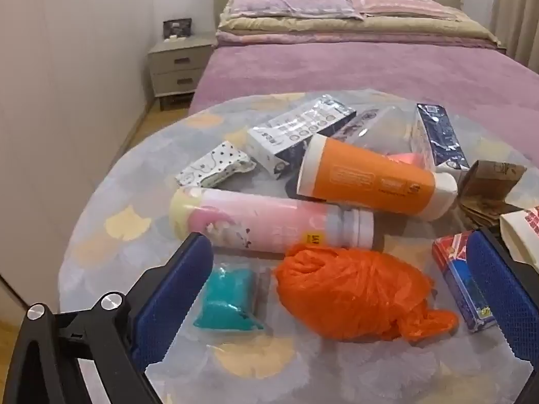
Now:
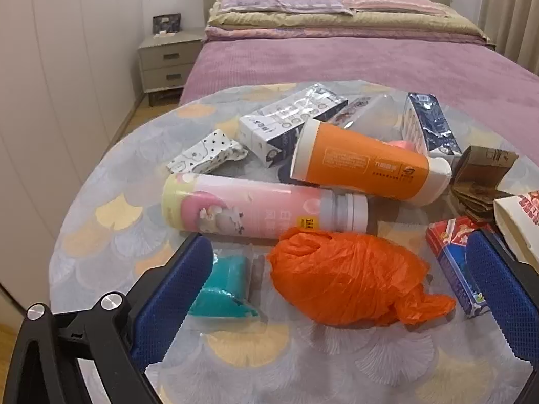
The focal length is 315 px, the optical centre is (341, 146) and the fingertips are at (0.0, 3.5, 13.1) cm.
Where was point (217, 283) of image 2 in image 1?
[223, 296]
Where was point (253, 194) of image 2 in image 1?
[259, 209]
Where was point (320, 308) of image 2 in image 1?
[325, 323]
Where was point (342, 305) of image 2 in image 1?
[346, 321]
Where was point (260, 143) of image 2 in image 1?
[268, 156]
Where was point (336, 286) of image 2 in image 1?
[340, 303]
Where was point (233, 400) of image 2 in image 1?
out of view
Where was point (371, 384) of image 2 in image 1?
[373, 397]
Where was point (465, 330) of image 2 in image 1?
[468, 345]
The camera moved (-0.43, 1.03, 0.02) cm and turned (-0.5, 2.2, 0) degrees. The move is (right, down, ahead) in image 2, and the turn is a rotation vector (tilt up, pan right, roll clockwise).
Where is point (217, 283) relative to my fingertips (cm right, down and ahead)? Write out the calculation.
Match in image 1: (223, 296)
Lens distortion: too large to triangulate
Estimated depth ≈ 18.7 cm
Right of the camera ≈ -8.4 cm
Down from the camera ≈ 9.3 cm
Offset = (right, down, depth) - fingertips = (-8.4, 9.3, 18.7) - (0.0, 3.5, 13.1) = (-8.4, 5.8, 5.6) cm
Between the fingers? no
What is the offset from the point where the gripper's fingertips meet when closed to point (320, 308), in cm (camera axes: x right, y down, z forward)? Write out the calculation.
Match in image 1: (325, 323)
Lens distortion: too large to triangulate
Estimated depth ≈ 17.7 cm
Right of the camera ≈ -1.3 cm
Down from the camera ≈ 10.1 cm
Offset = (right, down, depth) - fingertips = (-1.3, 10.1, 17.7) - (0.0, 3.5, 13.1) = (-1.3, 6.6, 4.6) cm
Between the fingers? no
